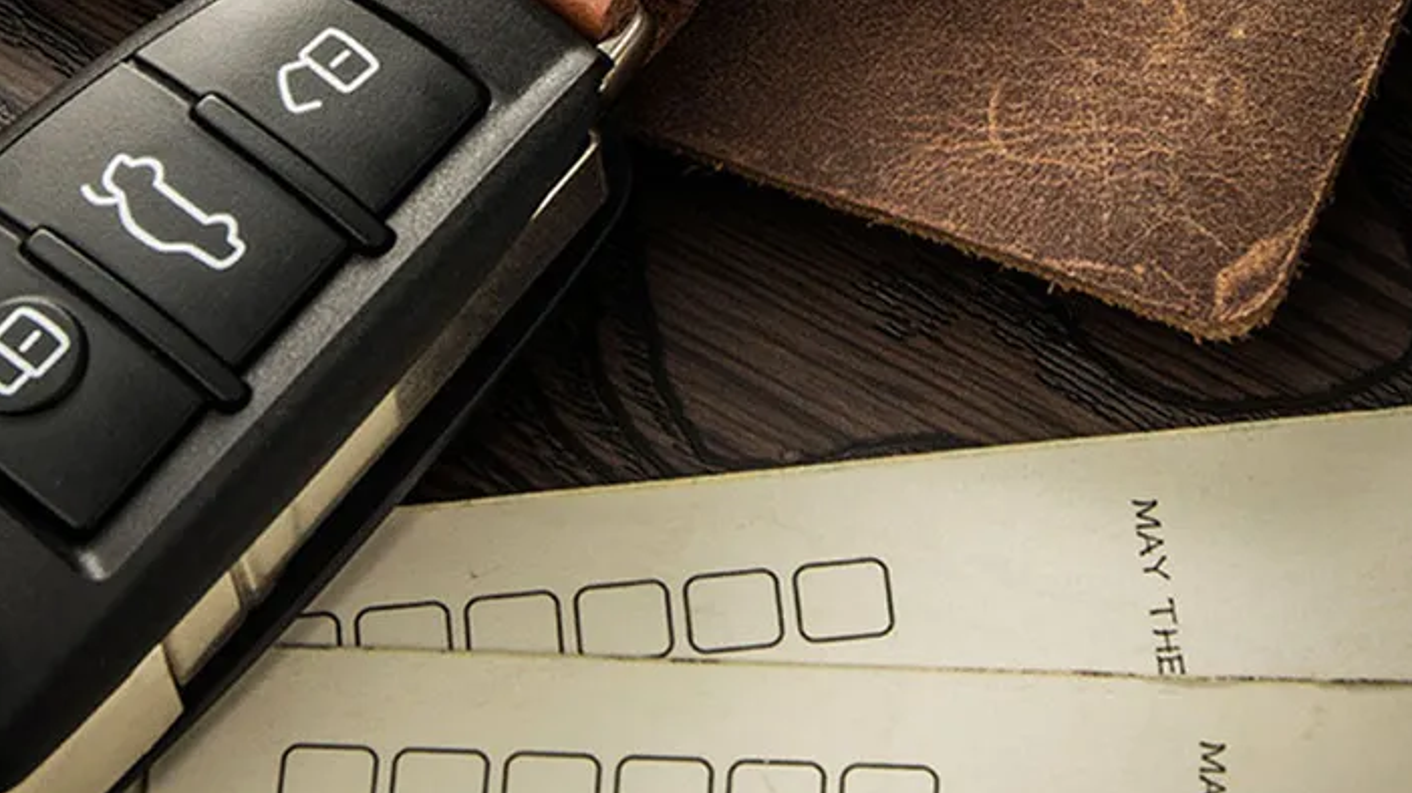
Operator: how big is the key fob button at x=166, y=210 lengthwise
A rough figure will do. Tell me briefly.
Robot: Approximately 21 millimeters.
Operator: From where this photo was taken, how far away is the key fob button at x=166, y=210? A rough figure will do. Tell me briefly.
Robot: About 223 millimeters.
